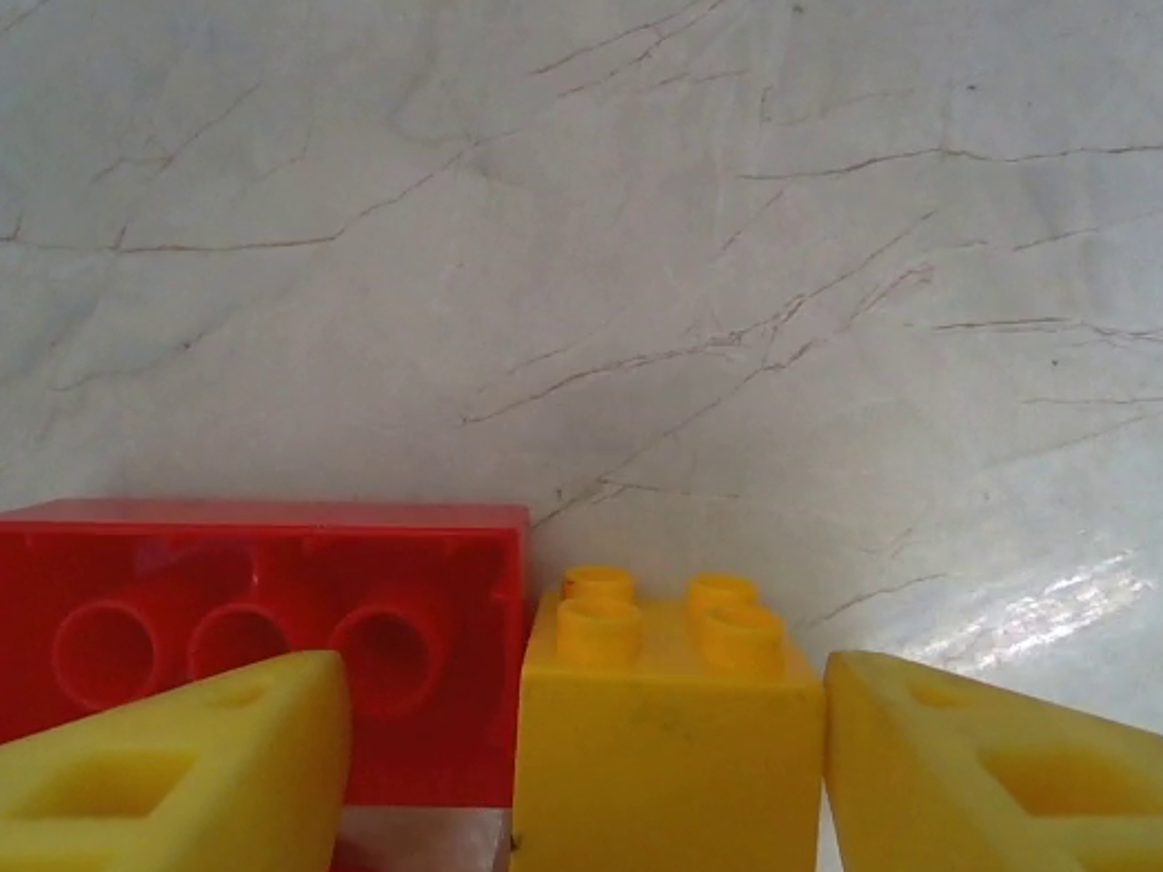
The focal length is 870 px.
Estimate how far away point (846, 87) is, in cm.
11.9
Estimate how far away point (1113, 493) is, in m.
0.119
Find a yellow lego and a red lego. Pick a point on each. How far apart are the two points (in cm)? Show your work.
Yellow lego: at (664, 746), depth ≈ 8.7 cm
Red lego: at (249, 622), depth ≈ 10.1 cm
Gap in the image plane ≈ 4.8 cm
Depth gap = 10.1 - 8.7 = 1.4 cm
Distance = √(gap in the image plane² + depth gap²) = √(4.8² + 1.4²) = 5.0 cm
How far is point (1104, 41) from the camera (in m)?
0.118
